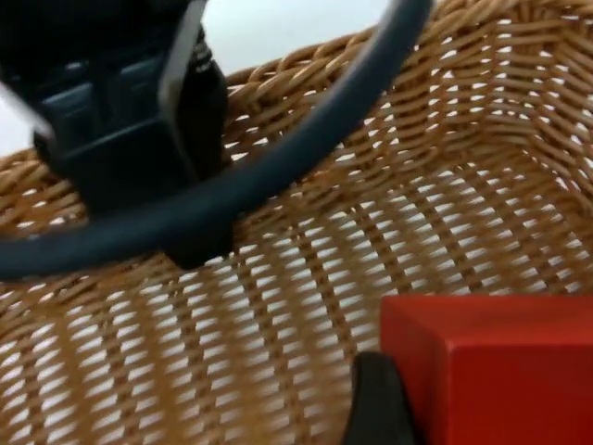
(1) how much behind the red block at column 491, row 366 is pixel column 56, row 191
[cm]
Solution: 13.7
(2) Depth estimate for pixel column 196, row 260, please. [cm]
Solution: 21.1
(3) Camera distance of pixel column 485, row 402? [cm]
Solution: 7.8
